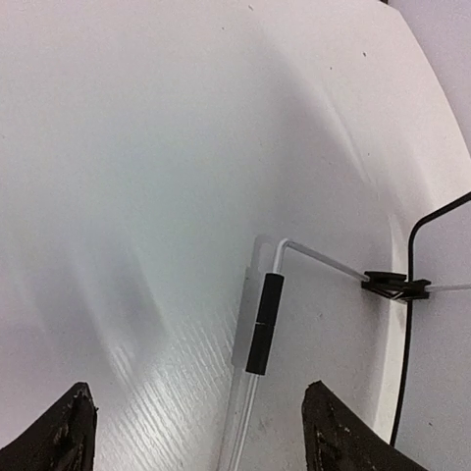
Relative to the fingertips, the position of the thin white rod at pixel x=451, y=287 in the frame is higher.
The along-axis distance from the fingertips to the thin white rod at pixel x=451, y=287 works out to 79 millimetres.
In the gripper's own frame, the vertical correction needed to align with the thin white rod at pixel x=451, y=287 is 22 millimetres down.
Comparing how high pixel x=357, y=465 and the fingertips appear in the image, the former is lower.
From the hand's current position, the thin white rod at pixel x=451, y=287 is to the right.
